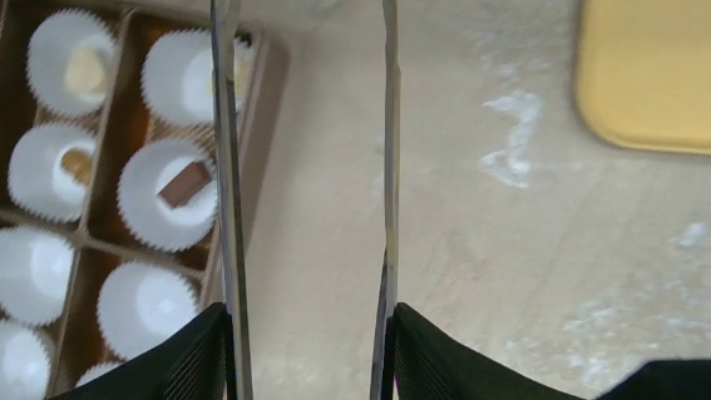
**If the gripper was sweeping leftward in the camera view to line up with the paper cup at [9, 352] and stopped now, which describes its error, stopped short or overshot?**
Stopped short.

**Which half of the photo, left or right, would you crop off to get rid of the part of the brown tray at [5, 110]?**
Left.

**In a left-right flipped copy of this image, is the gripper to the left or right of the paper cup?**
Left.

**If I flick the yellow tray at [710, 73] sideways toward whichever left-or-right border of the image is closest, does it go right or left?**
Right.

